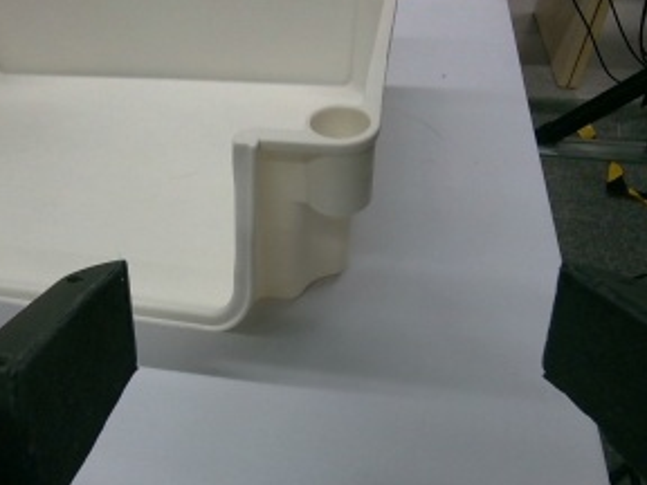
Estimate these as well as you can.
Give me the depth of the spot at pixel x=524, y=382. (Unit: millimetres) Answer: 164
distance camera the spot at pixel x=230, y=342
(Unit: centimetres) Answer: 17.5
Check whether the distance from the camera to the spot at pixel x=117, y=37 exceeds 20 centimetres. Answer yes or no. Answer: Yes
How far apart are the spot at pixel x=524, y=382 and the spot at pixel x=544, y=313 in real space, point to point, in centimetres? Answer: 3.3
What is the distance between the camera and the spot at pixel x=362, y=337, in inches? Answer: 6.9
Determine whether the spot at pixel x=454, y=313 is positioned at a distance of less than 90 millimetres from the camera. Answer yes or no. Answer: No
